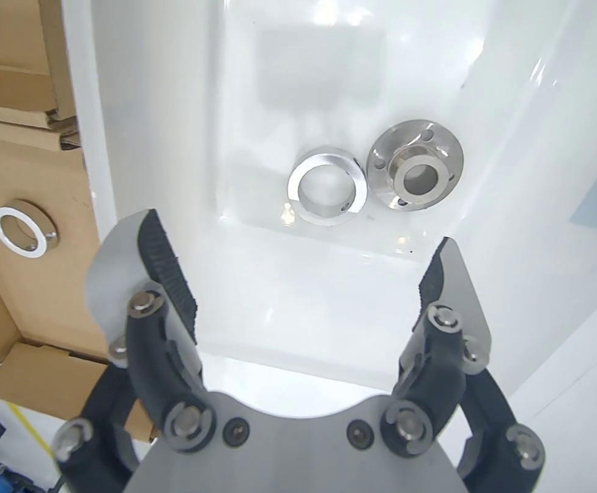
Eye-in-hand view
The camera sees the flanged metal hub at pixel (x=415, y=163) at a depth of 154 mm.
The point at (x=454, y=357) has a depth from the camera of 77 mm.
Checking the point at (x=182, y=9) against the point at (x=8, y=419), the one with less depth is the point at (x=182, y=9).
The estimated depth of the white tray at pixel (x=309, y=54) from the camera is 150 mm.
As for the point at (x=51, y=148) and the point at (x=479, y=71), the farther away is the point at (x=479, y=71).
